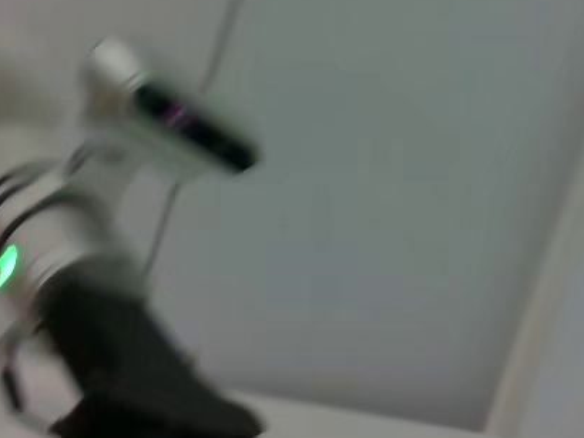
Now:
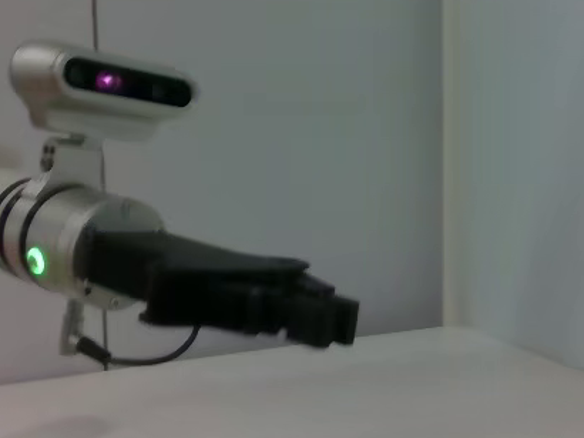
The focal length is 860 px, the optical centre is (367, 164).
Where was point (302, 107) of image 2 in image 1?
[413, 151]
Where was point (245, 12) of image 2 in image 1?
[388, 30]
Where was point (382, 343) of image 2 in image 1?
[410, 433]
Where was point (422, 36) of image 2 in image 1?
[569, 114]
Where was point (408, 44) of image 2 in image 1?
[550, 118]
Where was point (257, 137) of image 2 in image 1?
[353, 168]
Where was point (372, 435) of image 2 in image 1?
out of view
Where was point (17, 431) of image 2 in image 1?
out of view
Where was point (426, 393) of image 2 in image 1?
out of view
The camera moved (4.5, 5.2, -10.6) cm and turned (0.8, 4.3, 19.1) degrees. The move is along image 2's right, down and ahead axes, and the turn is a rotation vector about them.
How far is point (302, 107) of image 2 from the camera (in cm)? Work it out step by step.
In image 1: (413, 151)
Lens distortion: small
With the camera's turn undone = (413, 151) rotated by (-0.8, -4.3, -19.1) degrees = (345, 159)
Disparity in y = 159 - 107 = 52 px
Pixels from centre = 159 - 164 = -5 px
Depth = (focal length · move down - pixels from centre · move ahead) / disparity = (860 · 5.2 - (-5) · (-10.6)) / 52 = (4472 - 53) / 52 = 4419 / 52 = 85.0 cm
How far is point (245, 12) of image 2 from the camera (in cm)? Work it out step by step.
In image 1: (388, 30)
Lens distortion: small
With the camera's turn undone = (388, 30) rotated by (-0.8, -4.3, -19.1) degrees = (282, 53)
Disparity in y = 53 - 12 = 41 px
Pixels from centre = 53 - 164 = -111 px
Depth = (focal length · move down - pixels from centre · move ahead) / disparity = (860 · 5.2 - (-111) · (-10.6)) / 41 = (4472 - 1176.6) / 41 = 3295.4 / 41 = 80.4 cm
